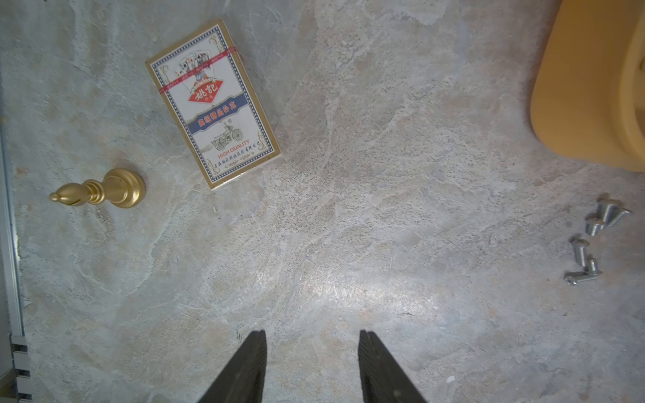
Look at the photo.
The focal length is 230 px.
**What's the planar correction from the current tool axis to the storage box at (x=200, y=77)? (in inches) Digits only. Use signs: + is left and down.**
(3.0, -3.7)

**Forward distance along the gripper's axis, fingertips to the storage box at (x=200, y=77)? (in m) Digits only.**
0.105

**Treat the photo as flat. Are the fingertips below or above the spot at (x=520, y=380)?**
Above.

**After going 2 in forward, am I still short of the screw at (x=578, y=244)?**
Yes.

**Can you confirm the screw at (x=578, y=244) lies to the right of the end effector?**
Yes.

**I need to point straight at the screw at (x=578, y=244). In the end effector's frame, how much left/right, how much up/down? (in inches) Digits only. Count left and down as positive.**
(-8.6, 0.8)

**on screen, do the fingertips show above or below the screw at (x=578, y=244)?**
Below.

